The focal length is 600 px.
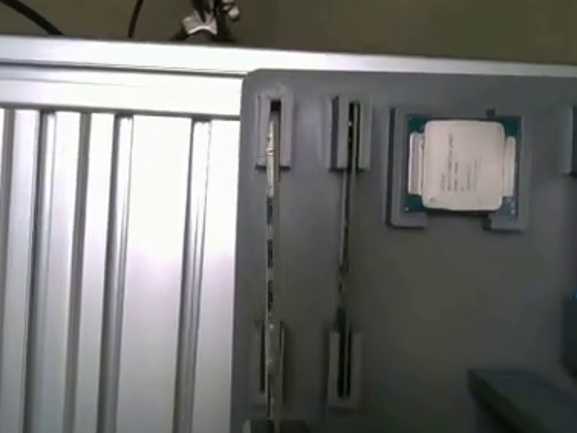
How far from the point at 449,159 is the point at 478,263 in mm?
55

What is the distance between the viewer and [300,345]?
0.983 feet

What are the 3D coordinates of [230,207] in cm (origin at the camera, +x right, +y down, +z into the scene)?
(-3.0, -0.5, 30.4)

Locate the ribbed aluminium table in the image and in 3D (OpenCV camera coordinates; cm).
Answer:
(77, 299), at (-10.8, 4.2, 29.9)

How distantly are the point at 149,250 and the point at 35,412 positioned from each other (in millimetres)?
102

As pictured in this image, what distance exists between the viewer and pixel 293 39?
1.15 meters

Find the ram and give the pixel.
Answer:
[273,250]

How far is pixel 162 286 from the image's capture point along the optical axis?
0.992 ft

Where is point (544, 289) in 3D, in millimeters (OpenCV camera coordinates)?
(124, 36, 308)

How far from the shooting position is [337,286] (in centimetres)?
30.1

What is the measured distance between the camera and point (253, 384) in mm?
297

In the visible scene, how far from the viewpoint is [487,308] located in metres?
0.31

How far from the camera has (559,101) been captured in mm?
305

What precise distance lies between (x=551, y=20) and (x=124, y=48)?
110.5 centimetres

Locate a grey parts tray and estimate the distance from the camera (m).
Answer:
[429,328], 0.305 m

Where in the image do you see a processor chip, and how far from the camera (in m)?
(462, 162), 0.290 m

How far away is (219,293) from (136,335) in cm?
4.8

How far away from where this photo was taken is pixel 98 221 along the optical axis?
0.984 feet
